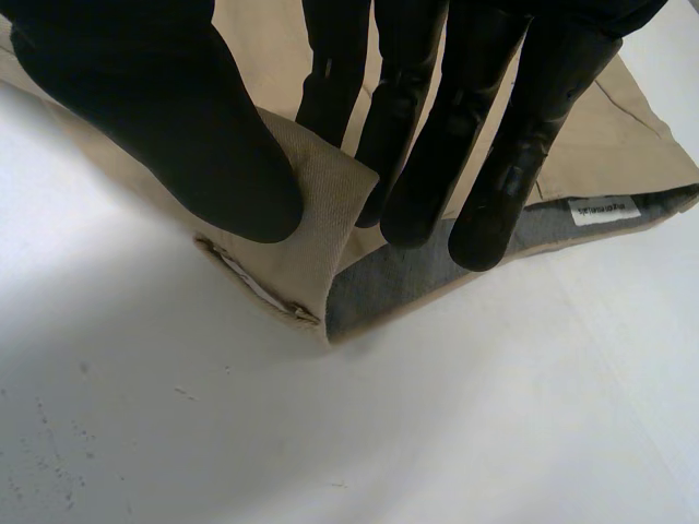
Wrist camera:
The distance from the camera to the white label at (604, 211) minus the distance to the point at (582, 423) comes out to 2.9 inches.
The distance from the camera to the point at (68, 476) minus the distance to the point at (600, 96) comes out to -8.2 inches.
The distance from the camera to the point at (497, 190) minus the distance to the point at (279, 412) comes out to -1.8 inches.
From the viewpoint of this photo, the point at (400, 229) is 5.0 inches away.
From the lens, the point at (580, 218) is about 10.8 inches away.
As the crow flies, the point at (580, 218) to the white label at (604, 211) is 1.1 inches.
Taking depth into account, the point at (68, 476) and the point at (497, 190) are 5.9 inches apart.
